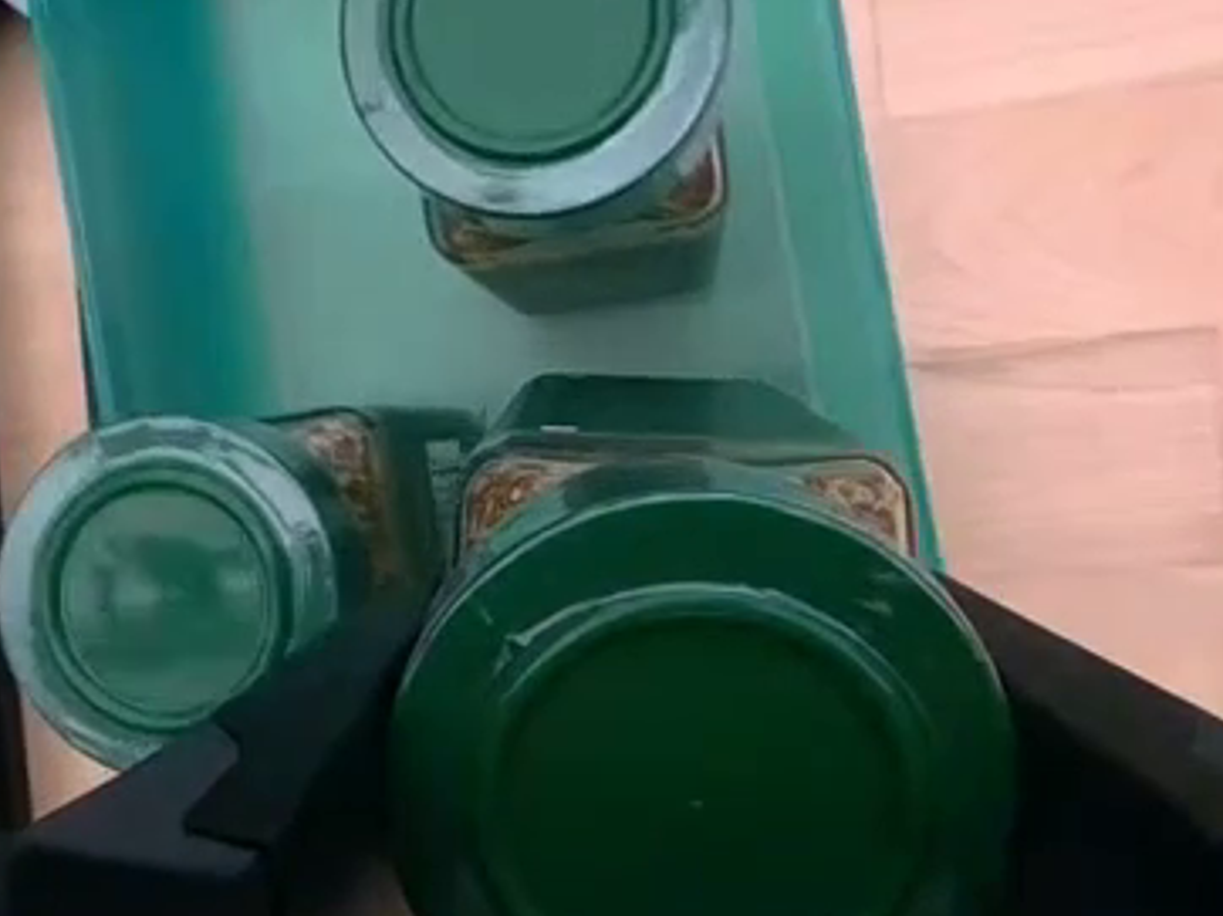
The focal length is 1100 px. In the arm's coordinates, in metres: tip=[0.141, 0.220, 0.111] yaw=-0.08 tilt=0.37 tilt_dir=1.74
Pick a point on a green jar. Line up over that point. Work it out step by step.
Green jar: pixel (704, 758)
Going straight down, the gripper lands at: (650, 637)
Error right in the picture ≈ 0.004 m
Error up in the picture ≈ -0.004 m
Picture right, in the arm's axes = (cos(yaw), sin(yaw)) = (cos(-0.08), sin(-0.08)) = (0.997, -0.080)
Picture up, in the arm's axes = (-sin(yaw), cos(yaw)) = (0.080, 0.997)
Move = error right · picture right + error up · picture up = 0.004 · (0.997, -0.080) + (-0.004) · (0.080, 0.997) = (0.004, -0.004) m
Target = tip + move = (0.141, 0.220) + (0.004, -0.004) = (0.145, 0.216) m
Length of the move = √(0.004² + (-0.004)²) = 0.006 m
Lined up to begin with (within 0.02 m)? 0.006 < 0.02, so yes
